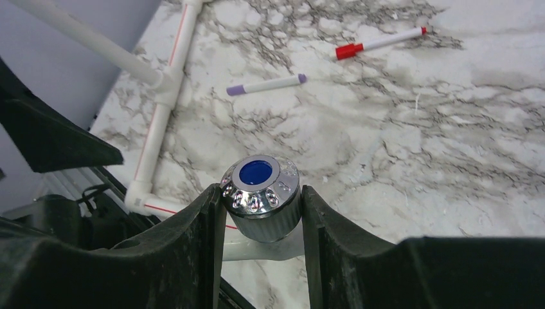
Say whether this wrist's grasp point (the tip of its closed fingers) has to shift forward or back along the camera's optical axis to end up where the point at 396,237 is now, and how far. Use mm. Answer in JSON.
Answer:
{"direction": "forward", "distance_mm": 139}

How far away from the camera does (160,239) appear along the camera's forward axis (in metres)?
0.079

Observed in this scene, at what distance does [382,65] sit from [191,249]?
1.071 feet

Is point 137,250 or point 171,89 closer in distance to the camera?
point 137,250

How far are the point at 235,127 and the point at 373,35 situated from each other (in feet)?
0.725

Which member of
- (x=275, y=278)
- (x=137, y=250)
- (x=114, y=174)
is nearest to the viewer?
(x=137, y=250)

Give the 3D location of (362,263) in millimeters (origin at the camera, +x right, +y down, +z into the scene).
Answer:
(16, 19, 49)

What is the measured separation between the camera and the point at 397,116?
316mm

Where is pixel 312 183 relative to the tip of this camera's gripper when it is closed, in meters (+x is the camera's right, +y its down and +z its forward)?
(0.052, 0.015, 0.190)

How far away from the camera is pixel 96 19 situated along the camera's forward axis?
539 millimetres

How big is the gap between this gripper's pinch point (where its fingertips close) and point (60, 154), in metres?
0.184

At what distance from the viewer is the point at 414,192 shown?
0.290 metres

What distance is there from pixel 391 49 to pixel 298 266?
0.926 feet

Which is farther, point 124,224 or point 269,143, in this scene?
point 124,224

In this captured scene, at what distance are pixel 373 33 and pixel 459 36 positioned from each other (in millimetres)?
94

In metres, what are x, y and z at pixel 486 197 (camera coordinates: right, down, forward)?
(0.203, 0.039, 0.263)

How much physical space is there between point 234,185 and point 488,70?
31.0 centimetres

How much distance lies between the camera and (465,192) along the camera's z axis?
27.1cm

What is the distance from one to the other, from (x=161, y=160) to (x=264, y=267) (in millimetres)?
244

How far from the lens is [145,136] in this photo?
19.18 inches

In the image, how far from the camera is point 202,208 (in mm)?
109

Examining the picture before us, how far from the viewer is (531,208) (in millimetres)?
248

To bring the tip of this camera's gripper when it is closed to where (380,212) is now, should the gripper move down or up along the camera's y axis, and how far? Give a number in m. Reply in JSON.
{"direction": "down", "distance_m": 0.041}

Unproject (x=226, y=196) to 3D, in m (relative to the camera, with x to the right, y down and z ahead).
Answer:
(-0.022, 0.018, 0.126)

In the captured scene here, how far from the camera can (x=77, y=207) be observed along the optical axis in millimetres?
374

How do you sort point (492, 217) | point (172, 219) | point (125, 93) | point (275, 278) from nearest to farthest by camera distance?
point (172, 219) → point (492, 217) → point (275, 278) → point (125, 93)
